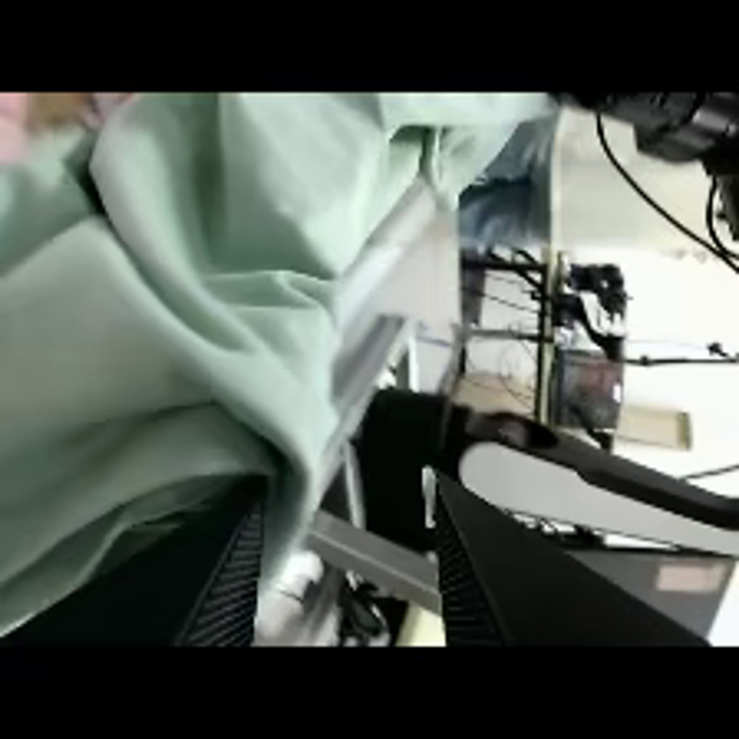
Along the camera's viewing axis, pixel (433,354) is 1.05 m out.
Pixel (602,423) lies at roughly 3.16 m from the camera.
The range from the camera to pixel (575,407) is 3.15 m.
Of pixel (493,206) and pixel (397,611), the lower depth value goes to pixel (397,611).
The camera is separated from pixel (648,285) by 3.14 m.
